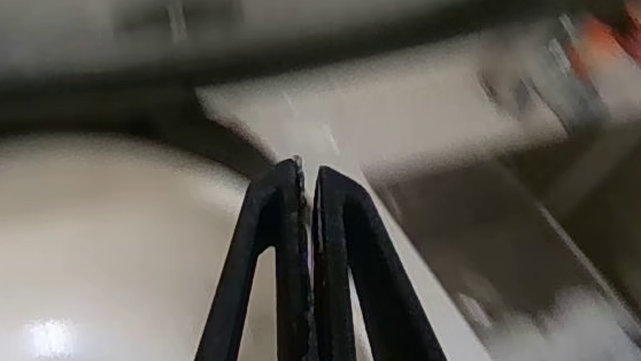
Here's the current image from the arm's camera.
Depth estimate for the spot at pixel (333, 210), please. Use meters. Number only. 0.110
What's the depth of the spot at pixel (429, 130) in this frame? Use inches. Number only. 31.7
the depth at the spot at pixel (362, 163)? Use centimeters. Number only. 72.2
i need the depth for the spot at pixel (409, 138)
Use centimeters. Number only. 78.2
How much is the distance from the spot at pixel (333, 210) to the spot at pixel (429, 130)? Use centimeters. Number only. 70.5
